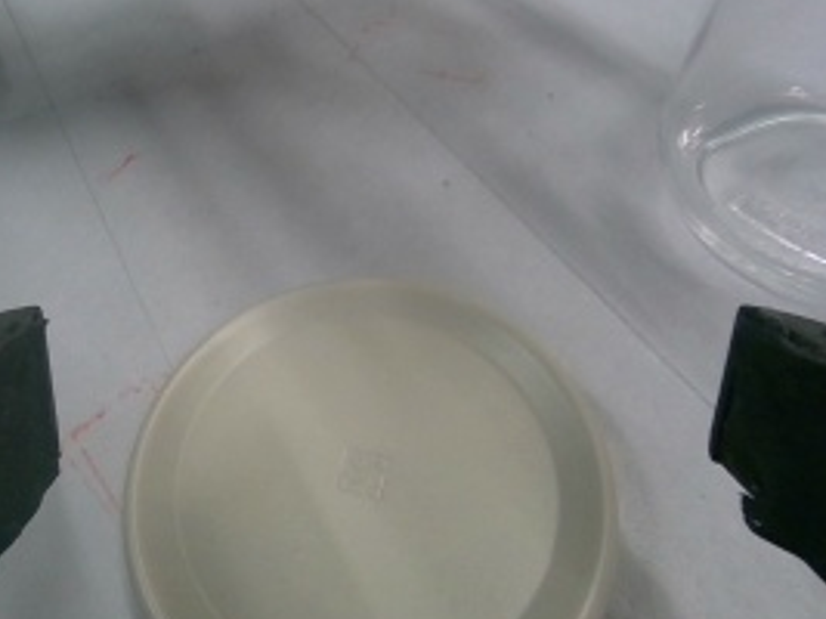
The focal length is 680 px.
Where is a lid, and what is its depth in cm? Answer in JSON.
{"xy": [369, 490], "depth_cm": 11.2}
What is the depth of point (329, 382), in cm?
12.4
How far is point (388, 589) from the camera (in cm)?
10.3
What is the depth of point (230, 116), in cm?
20.0
